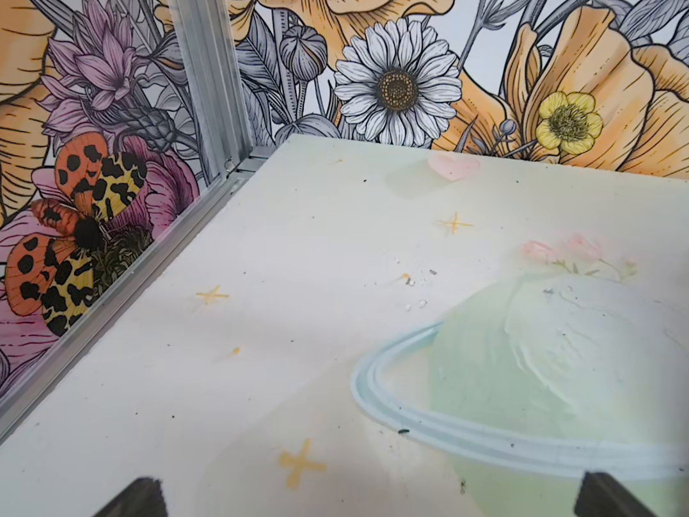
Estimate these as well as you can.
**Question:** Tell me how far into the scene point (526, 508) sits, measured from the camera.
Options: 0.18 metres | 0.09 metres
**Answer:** 0.18 metres

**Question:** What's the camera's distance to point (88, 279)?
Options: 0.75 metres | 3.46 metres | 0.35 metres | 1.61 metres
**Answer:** 0.35 metres

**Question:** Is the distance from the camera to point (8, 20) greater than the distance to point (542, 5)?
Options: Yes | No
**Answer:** No

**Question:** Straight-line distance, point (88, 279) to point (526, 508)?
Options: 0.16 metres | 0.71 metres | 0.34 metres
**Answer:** 0.34 metres

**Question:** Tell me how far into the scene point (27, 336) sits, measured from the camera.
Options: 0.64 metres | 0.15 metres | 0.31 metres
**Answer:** 0.31 metres

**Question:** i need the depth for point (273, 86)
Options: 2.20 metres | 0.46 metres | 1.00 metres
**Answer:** 0.46 metres

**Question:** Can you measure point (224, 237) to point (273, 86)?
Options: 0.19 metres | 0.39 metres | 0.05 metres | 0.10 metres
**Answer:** 0.19 metres

